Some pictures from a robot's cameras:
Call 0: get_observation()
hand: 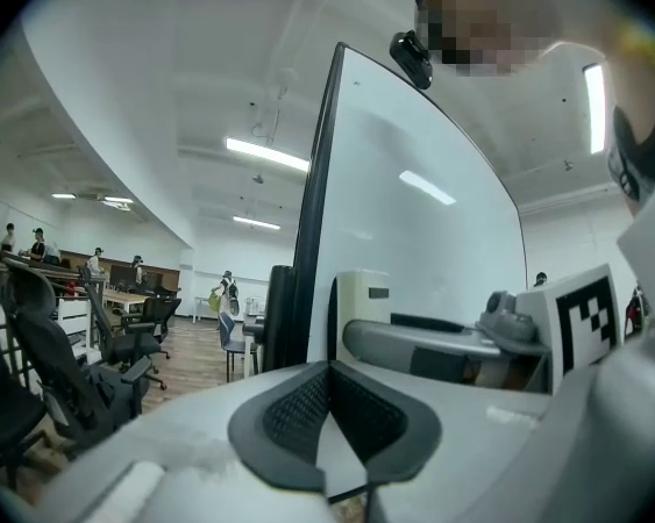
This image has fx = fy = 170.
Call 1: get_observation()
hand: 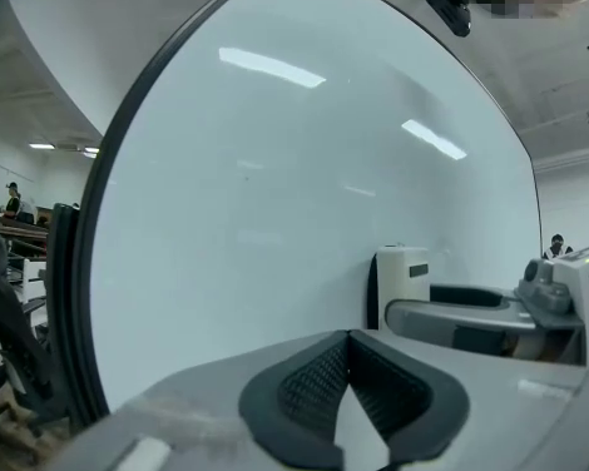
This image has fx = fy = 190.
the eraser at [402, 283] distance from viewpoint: 5.0 inches
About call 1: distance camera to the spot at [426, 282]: 5.5 inches
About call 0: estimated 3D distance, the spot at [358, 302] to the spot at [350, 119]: 12.3 inches
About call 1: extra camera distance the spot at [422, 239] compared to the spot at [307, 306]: 1.9 inches
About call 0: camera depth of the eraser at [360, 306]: 5.1 inches
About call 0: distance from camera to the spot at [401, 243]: 10.8 inches
